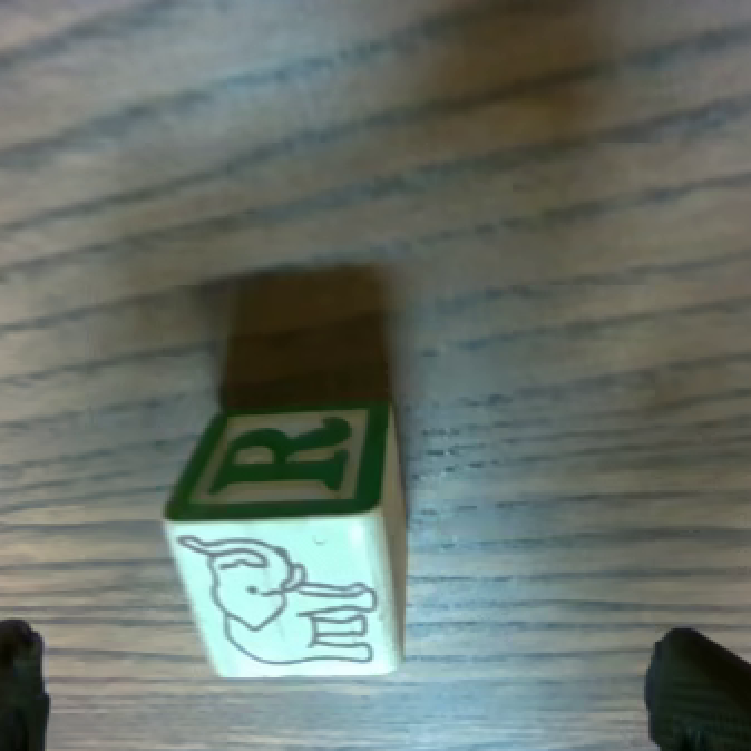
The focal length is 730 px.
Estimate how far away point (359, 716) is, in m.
0.157
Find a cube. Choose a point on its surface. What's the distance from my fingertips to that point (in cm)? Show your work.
Where the fingertips would meet: pixel (362, 663), depth ≈ 9.5 cm
Cube: pixel (284, 522), depth ≈ 9.2 cm
Forward = object depth - fingertip depth = 9.2 - 9.5 = -0.3 cm
Right of the fingertips ≈ -1.0 cm
Down from the fingertips ≈ -1.9 cm
Distance = sqrt(forward^2 + right^2 + down^2) = sqrt((-0.3)^2 + (-1.0)^2 + (-1.9)^2) = 2.2 cm
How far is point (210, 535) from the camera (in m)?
0.095
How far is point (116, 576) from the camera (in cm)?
14.1
